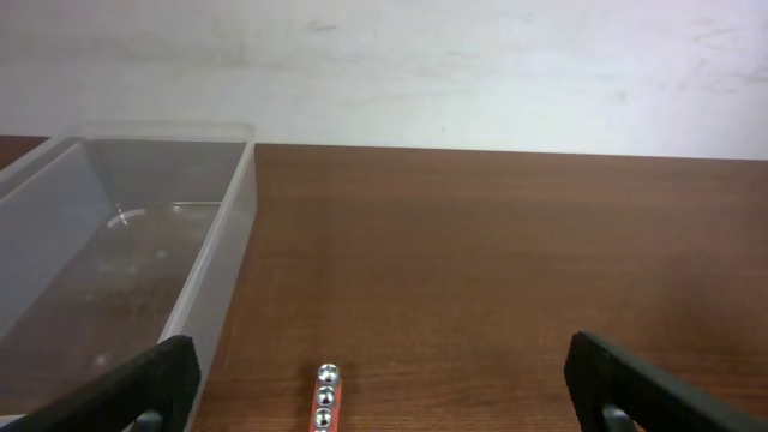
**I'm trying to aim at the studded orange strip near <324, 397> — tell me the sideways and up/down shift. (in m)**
The gripper is lined up with the studded orange strip near <324, 397> once it moves 0.041 m to the left and 0.152 m down.

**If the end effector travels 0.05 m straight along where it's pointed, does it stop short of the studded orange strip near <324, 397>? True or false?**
True.

